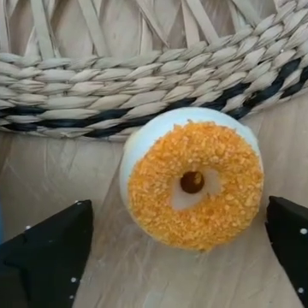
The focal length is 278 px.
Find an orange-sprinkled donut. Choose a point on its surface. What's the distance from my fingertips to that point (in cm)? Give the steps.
Where the fingertips would meet: pixel (177, 205), depth ≈ 11.0 cm
Orange-sprinkled donut: pixel (191, 186), depth ≈ 9.4 cm
Forward = object depth - fingertip depth = 9.4 - 11.0 = -1.6 cm
Right of the fingertips ≈ 0.4 cm
Down from the fingertips ≈ -0.9 cm
Total distance = √(forward² + right² + down²) = √((-1.6)² + 0.4² + (-0.9)²) = 1.9 cm
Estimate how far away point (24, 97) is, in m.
0.103
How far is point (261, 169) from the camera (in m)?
0.093
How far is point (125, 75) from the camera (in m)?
0.103
